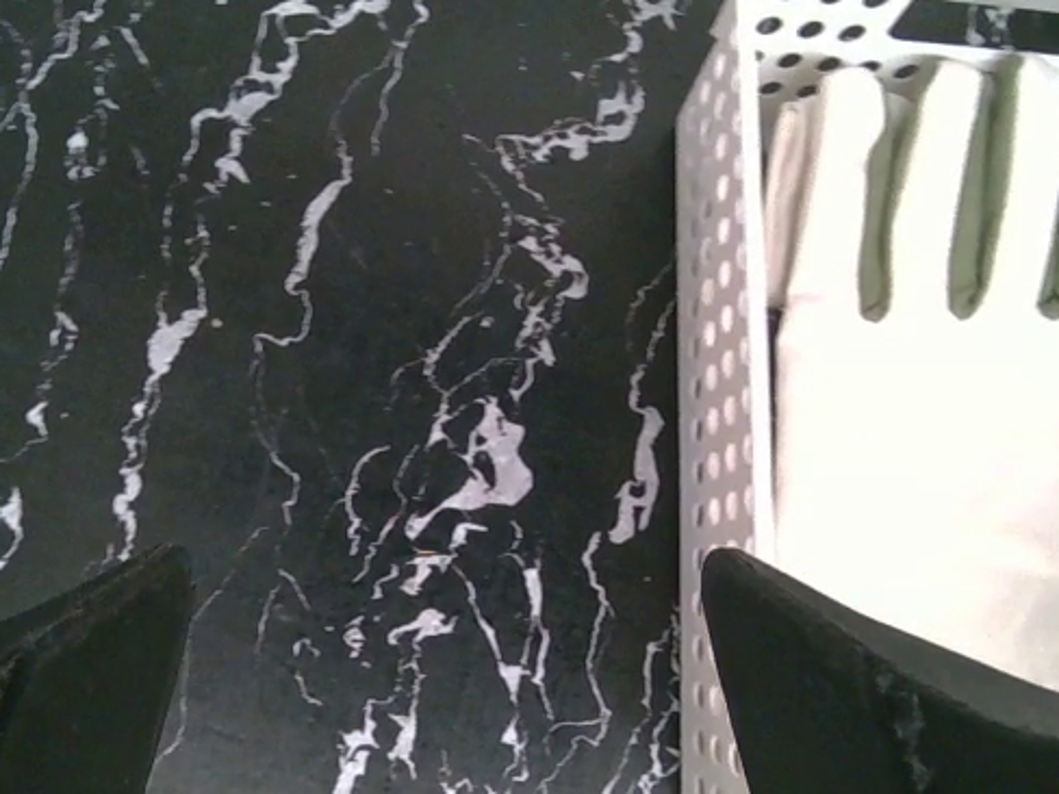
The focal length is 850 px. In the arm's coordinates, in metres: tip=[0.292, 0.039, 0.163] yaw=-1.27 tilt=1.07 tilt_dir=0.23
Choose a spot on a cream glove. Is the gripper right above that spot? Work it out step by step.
Cream glove: pixel (971, 434)
Where the gripper would land: (397, 594)
Gap right in the image: about 0.190 m
Gap up in the image: about 0.052 m
Image right, in the arm's axes = (cos(yaw), sin(yaw)) = (cos(-1.27), sin(-1.27)) = (0.296, -0.955)
Image up, in the arm's axes = (-sin(yaw), cos(yaw)) = (0.955, 0.296)
Move = gap right * image right + gap up * image up = 0.190 * (0.296, -0.955) + 0.052 * (0.955, 0.296) = (0.106, -0.166) m
Goal = tip + move = (0.292, 0.039) + (0.106, -0.166) = (0.398, -0.127) m
Length of the move = sqrt(0.106^2 + (-0.166)^2) = 0.197 m
Lined up (within 0.02 m)? 0.197 >= 0.02, so no
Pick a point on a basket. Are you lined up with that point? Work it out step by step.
Basket: pixel (817, 5)
Where the gripper would land: (397, 594)
Gap right in the image: about 0.132 m
Gap up in the image: about 0.189 m
Image right, in the arm's axes = (cos(yaw), sin(yaw)) = (cos(-1.27), sin(-1.27)) = (0.296, -0.955)
Image up, in the arm's axes = (-sin(yaw), cos(yaw)) = (0.955, 0.296)
Move = gap right * image right + gap up * image up = 0.132 * (0.296, -0.955) + 0.189 * (0.955, 0.296) = (0.220, -0.070) m
Goal = tip + move = (0.292, 0.039) + (0.220, -0.070) = (0.512, -0.031) m
Length of the move = sqrt(0.220^2 + (-0.070)^2) = 0.231 m
Lined up (within 0.02 m)? 0.231 >= 0.02, so no
